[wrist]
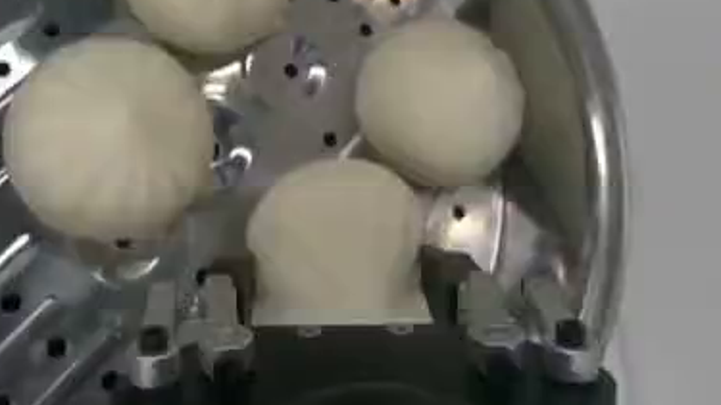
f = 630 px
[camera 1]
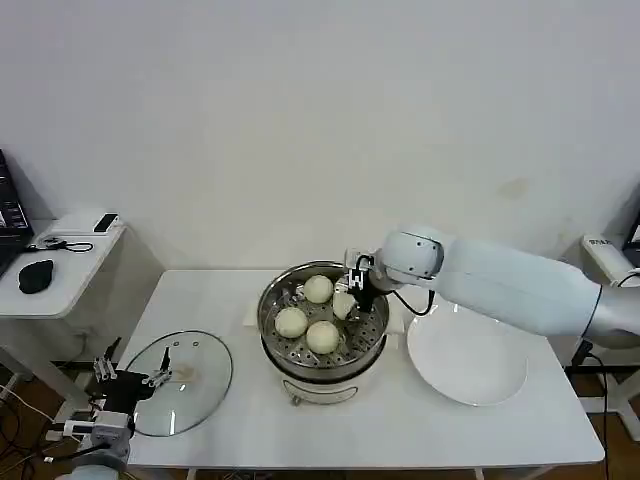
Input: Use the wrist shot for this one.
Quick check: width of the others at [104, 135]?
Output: roughly 2.8 in
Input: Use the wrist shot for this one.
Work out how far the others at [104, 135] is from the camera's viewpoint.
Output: roughly 8.2 in
